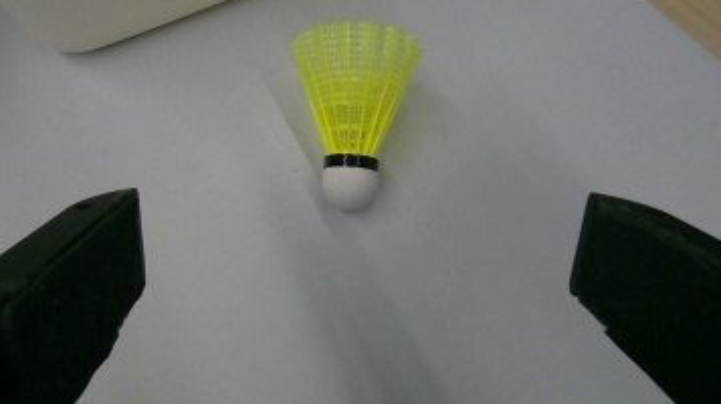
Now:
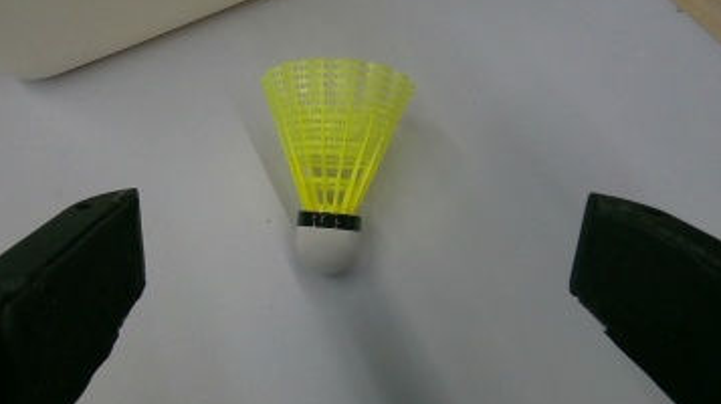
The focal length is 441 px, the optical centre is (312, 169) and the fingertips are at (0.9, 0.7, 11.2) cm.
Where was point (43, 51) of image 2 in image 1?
[91, 25]
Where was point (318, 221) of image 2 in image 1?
[342, 162]
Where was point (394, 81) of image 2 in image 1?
[407, 43]
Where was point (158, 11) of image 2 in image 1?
out of view
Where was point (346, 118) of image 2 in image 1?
[368, 73]
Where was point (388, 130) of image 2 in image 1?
[402, 86]
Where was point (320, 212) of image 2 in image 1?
[344, 154]
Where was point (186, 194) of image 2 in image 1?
[221, 152]
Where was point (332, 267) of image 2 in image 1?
[355, 202]
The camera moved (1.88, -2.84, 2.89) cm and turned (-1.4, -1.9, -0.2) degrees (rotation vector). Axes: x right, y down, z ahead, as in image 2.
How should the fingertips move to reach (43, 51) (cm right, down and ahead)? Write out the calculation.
Same point in image 1: (91, 25)
Lens distortion: small
With the camera's turn undone = (91, 25) rotated by (1.4, 1.9, 0.2) degrees = (108, 15)
Disparity in x = 108 − 43 = 65 px
Pixels from centre = 108 − 312 = -204 px
Depth = (focal length × move right − pixels from centre × move ahead) / disparity = (441 × 1.88 − (-204) × 2.89) / 65 = (829.08 − (-589.56)) / 65 = 1418.64 / 65 = 21.8 cm
Right of the camera = (x − centre x) × depth / focal length = (43 − 312) × 21.8 / 441 = -13.3 cm
Down from the camera = (y − centre y) × depth / focal length = (51 − 169) × 21.8 / 441 = -5.8 cm
From the fingertips = (right, down, depth) − fingertips = (-13.3, -5.8, 21.8) − (0.9, 0.7, 11.2) = (-14.2, -6.5, 10.6) cm
Between the fingers? no
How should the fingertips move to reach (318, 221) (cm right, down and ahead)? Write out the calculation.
Same point in image 1: (342, 162)
Lens distortion: small
With the camera's turn undone = (342, 162) rotated by (1.4, 1.9, 0.2) degrees = (357, 151)
Disparity in y = 151 − 221 = -70 px
Pixels from centre = 151 − 169 = -18 px
Depth = (focal length × move down − pixels from centre × move ahead) / disparity = (441 × (-2.84) − (-18) × 2.89) / (-70) = (-1252.44 − (-52.02)) / (-70) = -1200.42 / (-70) = 17.1 cm
Right of the camera = (x − centre x) × depth / focal length = (318 − 312) × 17.1 / 441 = 0.2 cm
Down from the camera = (y − centre y) × depth / focal length = (221 − 169) × 17.1 / 441 = 2.0 cm
From the fingertips = (right, down, depth) − fingertips = (0.2, 2.0, 17.1) − (0.9, 0.7, 11.2) = (-0.7, 1.3, 5.9) cm
Between the fingers? no
